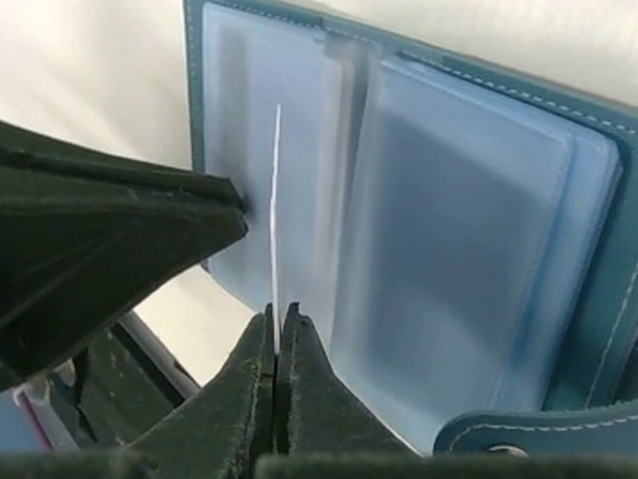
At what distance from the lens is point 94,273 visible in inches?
8.02

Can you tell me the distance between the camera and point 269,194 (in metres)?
0.213

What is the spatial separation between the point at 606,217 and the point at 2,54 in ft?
1.128

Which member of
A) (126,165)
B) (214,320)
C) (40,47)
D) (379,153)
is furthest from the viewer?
(40,47)

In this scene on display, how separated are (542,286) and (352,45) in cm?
7.6

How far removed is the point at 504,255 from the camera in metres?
0.152

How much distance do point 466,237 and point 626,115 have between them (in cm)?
4.4

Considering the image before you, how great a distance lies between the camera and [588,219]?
13.2 cm

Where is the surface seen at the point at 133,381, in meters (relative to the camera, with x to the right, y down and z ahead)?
(-0.096, 0.073, 0.362)

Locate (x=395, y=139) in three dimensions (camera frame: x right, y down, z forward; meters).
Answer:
(0.018, -0.024, 0.168)

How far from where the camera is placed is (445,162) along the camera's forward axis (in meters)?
0.158

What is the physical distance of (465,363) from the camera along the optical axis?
0.170 metres

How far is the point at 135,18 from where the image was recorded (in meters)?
0.262

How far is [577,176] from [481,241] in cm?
2.9

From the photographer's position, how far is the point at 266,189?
8.42 inches

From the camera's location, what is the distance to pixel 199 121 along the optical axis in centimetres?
23.1

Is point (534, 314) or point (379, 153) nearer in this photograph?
point (534, 314)

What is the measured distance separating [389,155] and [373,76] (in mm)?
19

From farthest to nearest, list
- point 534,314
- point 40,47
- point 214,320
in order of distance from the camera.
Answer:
point 40,47 → point 214,320 → point 534,314

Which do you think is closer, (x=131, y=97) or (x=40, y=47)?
(x=131, y=97)

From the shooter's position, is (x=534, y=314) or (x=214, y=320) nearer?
(x=534, y=314)

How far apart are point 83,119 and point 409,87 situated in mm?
206

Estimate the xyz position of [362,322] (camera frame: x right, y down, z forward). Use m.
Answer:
(0.012, 0.023, 0.199)
